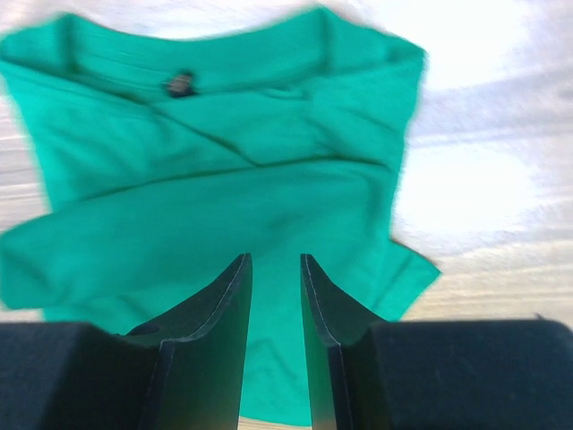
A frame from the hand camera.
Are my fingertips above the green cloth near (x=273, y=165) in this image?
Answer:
No.
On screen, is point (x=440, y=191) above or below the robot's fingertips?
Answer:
Above.
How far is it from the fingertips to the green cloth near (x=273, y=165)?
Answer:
0.062 m.
